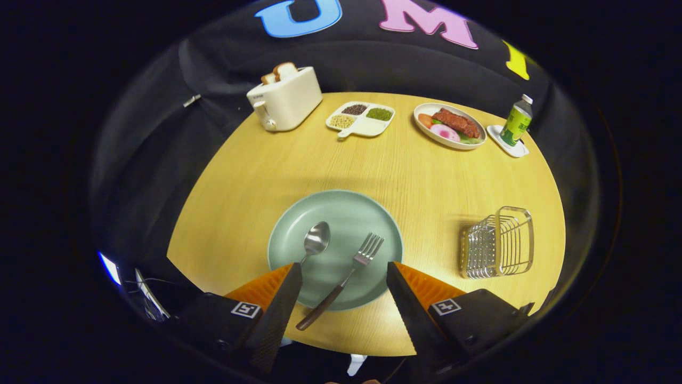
* **depth gap the point at (x=439, y=105) vs the point at (x=326, y=230):** 13.5 centimetres
* **the point at (x=463, y=215) z distance from camera:** 25.6 centimetres
* **line length the point at (x=463, y=215) to the point at (x=326, y=230):** 23.8 centimetres
* **the point at (x=364, y=147) depth:** 37.3 centimetres
* **distance camera to the point at (x=423, y=196):** 28.9 centimetres
* **3D distance between the point at (x=423, y=196) and the point at (x=364, y=147):** 18.0 centimetres
* **measured depth of the point at (x=258, y=232):** 29.7 centimetres
* **distance camera to the point at (x=382, y=83):** 51.2 centimetres
